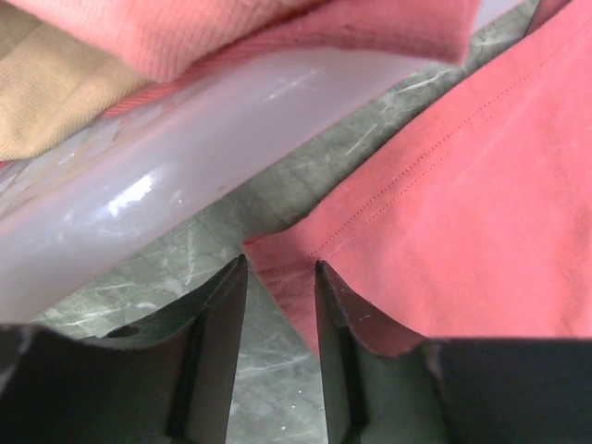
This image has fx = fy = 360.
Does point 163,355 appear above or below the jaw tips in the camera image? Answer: In the camera image, point 163,355 is below the jaw tips.
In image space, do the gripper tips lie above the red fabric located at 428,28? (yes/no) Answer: No.
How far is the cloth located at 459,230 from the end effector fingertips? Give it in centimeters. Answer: I estimate 10.3 cm.
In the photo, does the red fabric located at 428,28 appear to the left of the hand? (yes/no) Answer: No.
